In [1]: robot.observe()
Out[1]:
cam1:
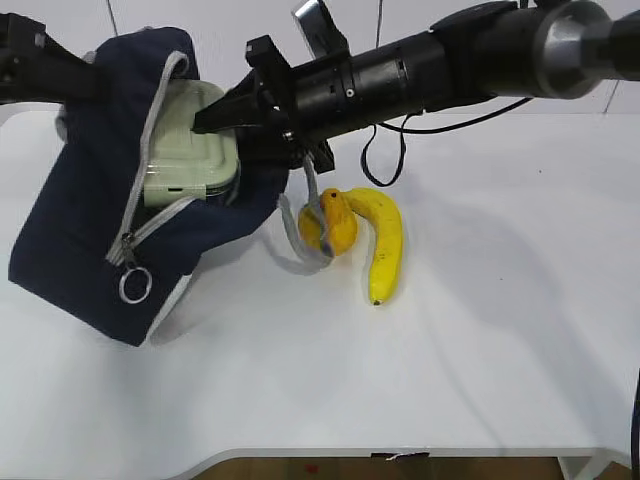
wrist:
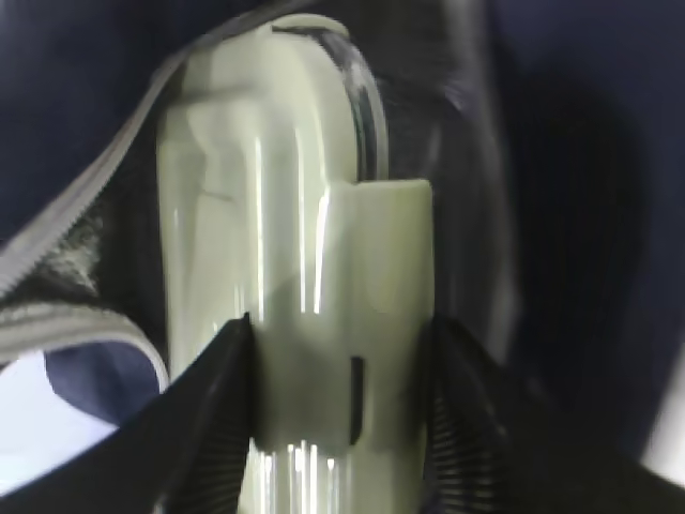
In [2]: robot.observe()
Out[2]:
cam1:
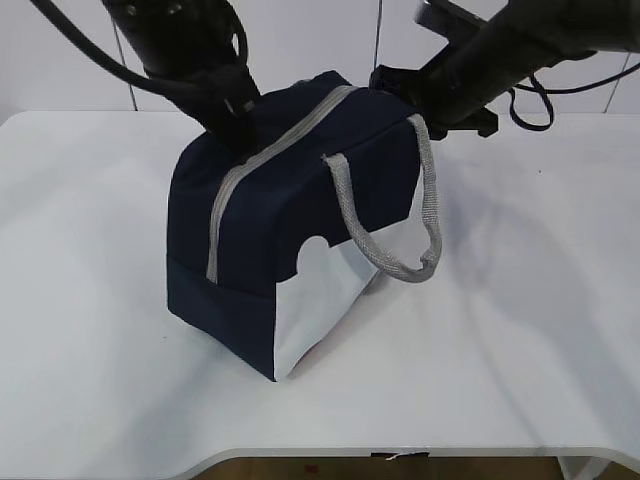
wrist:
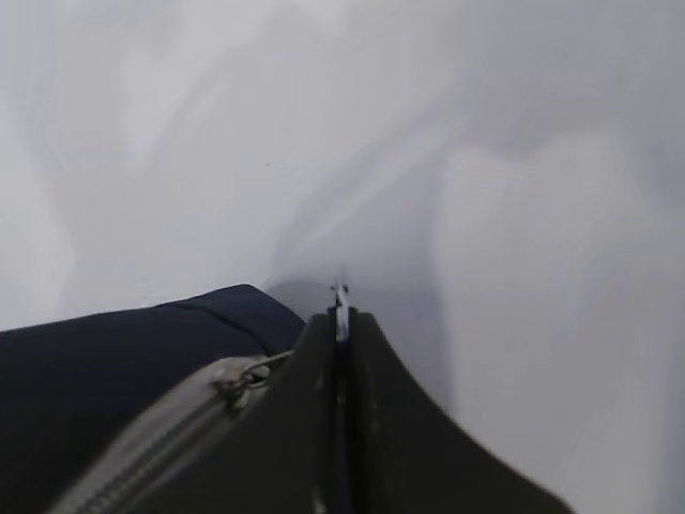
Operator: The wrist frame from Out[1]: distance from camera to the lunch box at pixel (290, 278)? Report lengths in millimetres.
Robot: 103
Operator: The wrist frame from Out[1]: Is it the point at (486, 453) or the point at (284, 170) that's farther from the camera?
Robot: point at (284, 170)
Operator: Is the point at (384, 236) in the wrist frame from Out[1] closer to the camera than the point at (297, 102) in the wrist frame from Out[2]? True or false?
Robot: True
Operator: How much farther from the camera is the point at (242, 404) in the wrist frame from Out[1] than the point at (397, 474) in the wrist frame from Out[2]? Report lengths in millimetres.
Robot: 35
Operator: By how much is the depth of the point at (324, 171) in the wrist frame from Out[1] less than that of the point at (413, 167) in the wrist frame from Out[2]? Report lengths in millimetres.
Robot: 162
